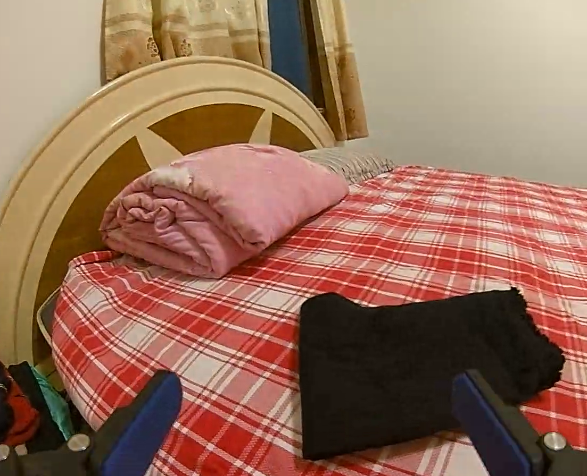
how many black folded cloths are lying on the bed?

just one

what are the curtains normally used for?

they're used to cover a window and keep out light or give privacy.

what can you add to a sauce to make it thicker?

a cornstarch slurry

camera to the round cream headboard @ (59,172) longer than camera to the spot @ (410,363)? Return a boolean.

true

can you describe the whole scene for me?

it's a bedroom with a bed covered in a checked red and white sheet, in front of a curved headboard. a bundled pink blanket sits near the head of the bed and a dark folded cloth lies closer to the camera. there are patterned curtains above and plain pale walls behind.

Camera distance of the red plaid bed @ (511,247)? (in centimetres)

60 cm

